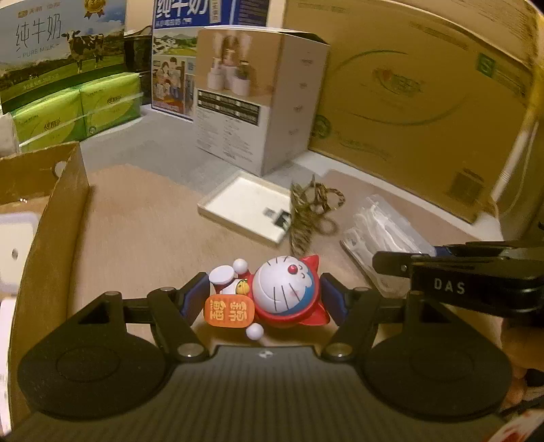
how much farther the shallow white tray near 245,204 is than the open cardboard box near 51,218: 12.6 centimetres
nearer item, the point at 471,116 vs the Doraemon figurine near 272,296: the Doraemon figurine near 272,296
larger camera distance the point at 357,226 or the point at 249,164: the point at 249,164
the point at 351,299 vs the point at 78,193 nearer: the point at 351,299
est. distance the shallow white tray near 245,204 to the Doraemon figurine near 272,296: 15.2 centimetres
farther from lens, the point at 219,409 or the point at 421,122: the point at 421,122
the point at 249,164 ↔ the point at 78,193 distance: 20.9 centimetres
